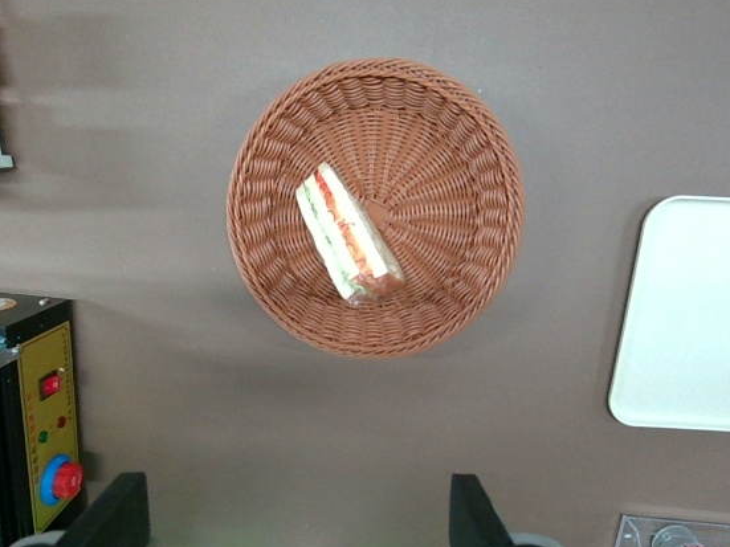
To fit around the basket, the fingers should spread 29 centimetres.
